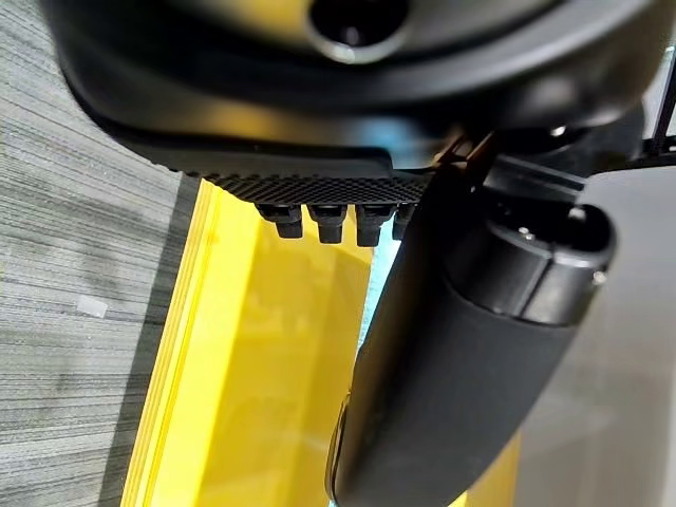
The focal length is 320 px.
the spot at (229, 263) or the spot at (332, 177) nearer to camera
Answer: spot at (332, 177)
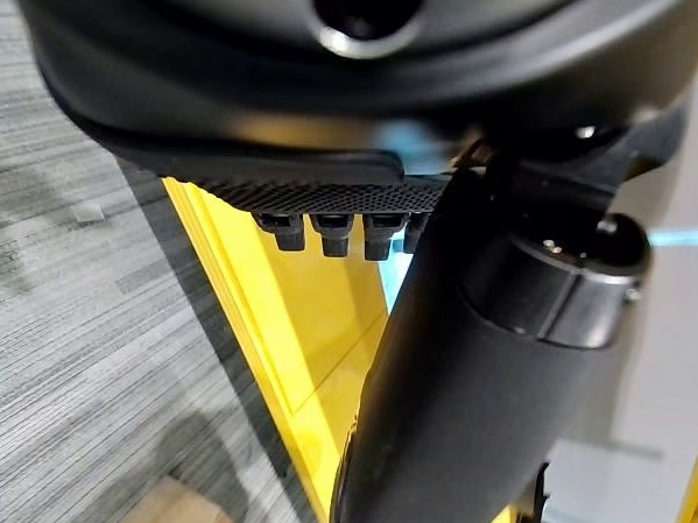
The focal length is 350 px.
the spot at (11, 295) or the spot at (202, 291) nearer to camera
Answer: spot at (11, 295)
